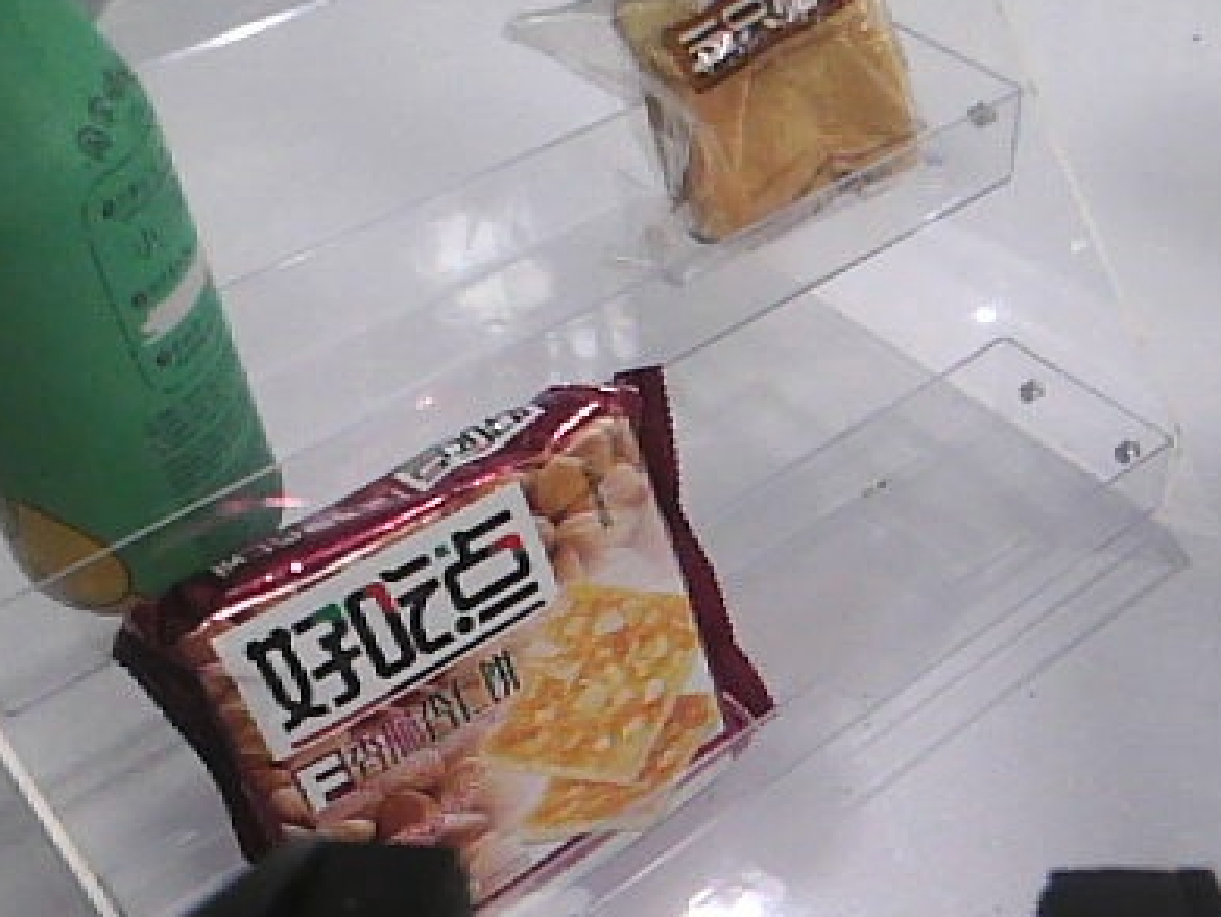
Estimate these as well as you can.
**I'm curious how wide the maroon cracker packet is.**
Just about 0.137 m.

